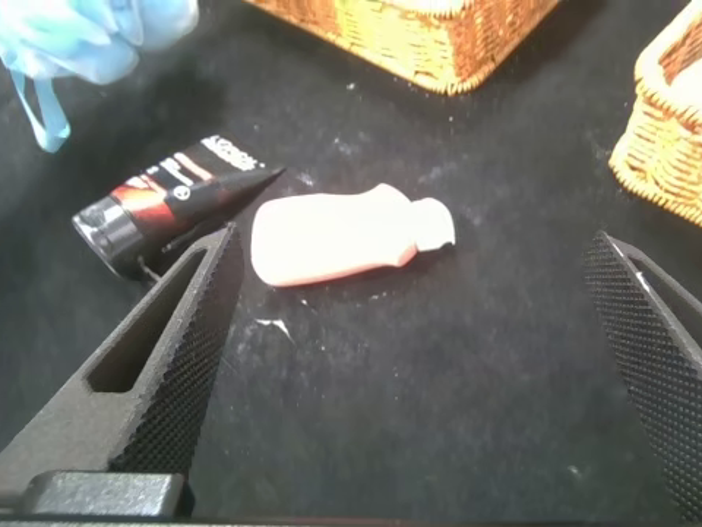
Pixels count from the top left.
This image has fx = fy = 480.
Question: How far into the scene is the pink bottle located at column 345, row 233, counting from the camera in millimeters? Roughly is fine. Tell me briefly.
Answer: Around 269 millimetres.

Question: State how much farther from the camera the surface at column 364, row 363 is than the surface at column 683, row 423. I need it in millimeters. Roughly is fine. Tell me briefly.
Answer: Approximately 177 millimetres.

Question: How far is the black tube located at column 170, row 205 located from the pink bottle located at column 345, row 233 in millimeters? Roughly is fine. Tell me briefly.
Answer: About 123 millimetres apart.

